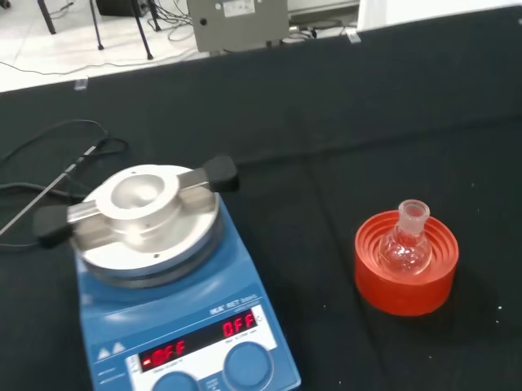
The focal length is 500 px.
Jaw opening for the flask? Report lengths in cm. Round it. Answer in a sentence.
It measures about 4 cm.

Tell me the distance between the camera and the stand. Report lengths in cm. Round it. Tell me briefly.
46 cm.

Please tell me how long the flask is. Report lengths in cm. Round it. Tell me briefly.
around 7 cm

